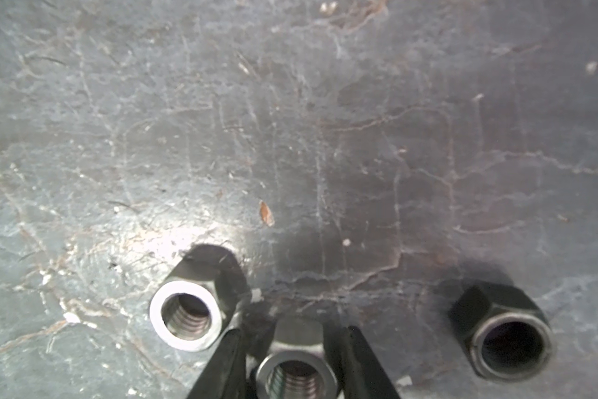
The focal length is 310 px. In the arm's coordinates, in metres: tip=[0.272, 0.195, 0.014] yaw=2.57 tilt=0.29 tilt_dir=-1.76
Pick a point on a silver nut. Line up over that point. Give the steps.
Silver nut: pixel (296, 379)
Going straight down, the gripper lands at: (290, 351)
Offset right in the picture ≈ 0.003 m
Offset up in the picture ≈ -0.008 m
Picture right, in the arm's axes = (cos(yaw), sin(yaw)) = (cos(2.57), sin(2.57)) = (-0.841, 0.541)
Picture up, in the arm's axes = (-sin(yaw), cos(yaw)) = (-0.541, -0.841)
Move = offset right · picture right + offset up · picture up = 0.003 · (-0.841, 0.541) + (-0.008) · (-0.541, -0.841) = (0.002, 0.008) m
New position = tip + move = (0.272, 0.195) + (0.002, 0.008) = (0.274, 0.203) m
Distance to move = √(0.002² + 0.008²) = 0.008 m
Already lined up (within 0.02 m)? 0.008 < 0.02, so yes
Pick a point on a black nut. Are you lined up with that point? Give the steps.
Black nut: pixel (502, 329)
Going straight down, the gripper lands at: (290, 351)
Offset right in the picture ≈ 0.059 m
Offset up in the picture ≈ 0.012 m
Picture right, in the arm's axes = (cos(yaw), sin(yaw)) = (cos(2.57), sin(2.57)) = (-0.841, 0.541)
Picture up, in the arm's axes = (-sin(yaw), cos(yaw)) = (-0.541, -0.841)
Move = offset right · picture right + offset up · picture up = 0.059 · (-0.841, 0.541) + 0.012 · (-0.541, -0.841) = (-0.056, 0.022) m
New position = tip + move = (0.272, 0.195) + (-0.056, 0.022) = (0.216, 0.217) m
Distance to move = √((-0.056)² + 0.022²) = 0.060 m
Lined up (within 0.02 m)? 0.060 ≥ 0.02, so no
